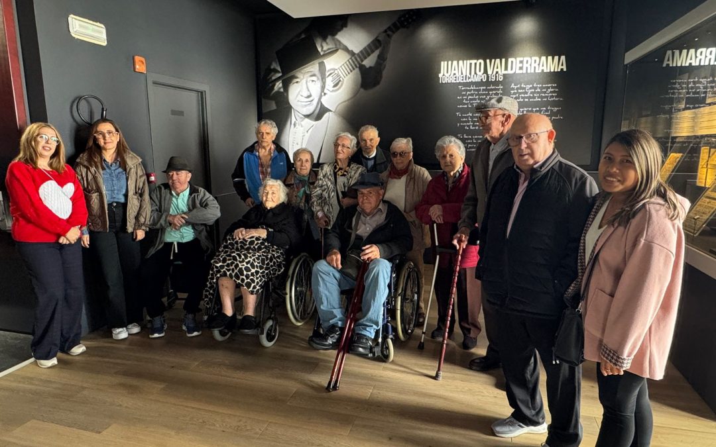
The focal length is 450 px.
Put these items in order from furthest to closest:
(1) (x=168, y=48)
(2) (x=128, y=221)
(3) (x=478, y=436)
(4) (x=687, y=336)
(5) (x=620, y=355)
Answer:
1. (1) (x=168, y=48)
2. (2) (x=128, y=221)
3. (4) (x=687, y=336)
4. (3) (x=478, y=436)
5. (5) (x=620, y=355)

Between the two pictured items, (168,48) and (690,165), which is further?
(168,48)

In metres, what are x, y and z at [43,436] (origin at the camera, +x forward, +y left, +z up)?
(2.12, 1.48, -1.00)

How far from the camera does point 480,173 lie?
264 cm

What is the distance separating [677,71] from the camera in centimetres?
317

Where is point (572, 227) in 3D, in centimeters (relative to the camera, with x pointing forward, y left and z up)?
(168, -79, -1)

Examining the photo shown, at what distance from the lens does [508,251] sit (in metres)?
1.82

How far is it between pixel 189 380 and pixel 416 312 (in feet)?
5.07

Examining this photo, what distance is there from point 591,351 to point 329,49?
454cm

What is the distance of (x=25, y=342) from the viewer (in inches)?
124

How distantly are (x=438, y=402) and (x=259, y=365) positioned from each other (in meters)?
1.13

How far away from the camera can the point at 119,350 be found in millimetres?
3031

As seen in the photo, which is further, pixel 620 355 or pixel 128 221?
pixel 128 221

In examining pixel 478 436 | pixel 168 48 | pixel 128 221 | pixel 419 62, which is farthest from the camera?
pixel 419 62

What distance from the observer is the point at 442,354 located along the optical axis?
2.64 m

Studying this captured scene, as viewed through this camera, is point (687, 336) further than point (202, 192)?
No

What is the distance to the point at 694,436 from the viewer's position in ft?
6.88

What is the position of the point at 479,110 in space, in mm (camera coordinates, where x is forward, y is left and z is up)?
(2496, -670, 621)

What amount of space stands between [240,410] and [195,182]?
2.85 meters

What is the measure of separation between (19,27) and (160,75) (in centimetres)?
114

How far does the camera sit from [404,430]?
217cm

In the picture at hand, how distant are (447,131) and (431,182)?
221cm

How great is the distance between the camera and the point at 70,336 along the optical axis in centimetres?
294
